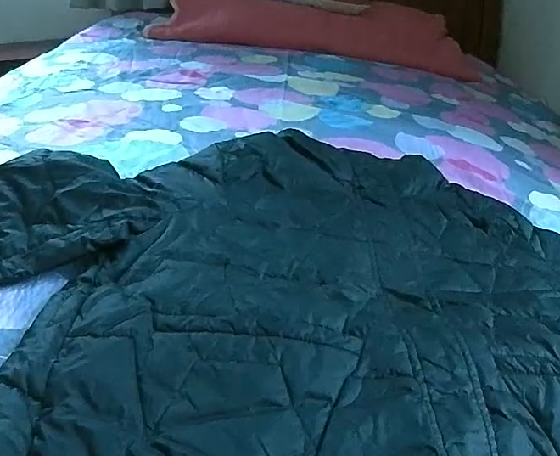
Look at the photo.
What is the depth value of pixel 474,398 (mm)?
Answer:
Maybe 301 mm.
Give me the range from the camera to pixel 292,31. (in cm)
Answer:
It's roughly 146.3 cm from the lens.
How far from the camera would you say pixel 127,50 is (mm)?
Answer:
Around 1264 mm.
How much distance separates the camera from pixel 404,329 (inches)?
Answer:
13.9 in from the camera.
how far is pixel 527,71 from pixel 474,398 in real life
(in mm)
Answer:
I get 1632 mm.
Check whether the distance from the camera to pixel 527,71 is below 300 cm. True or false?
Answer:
true
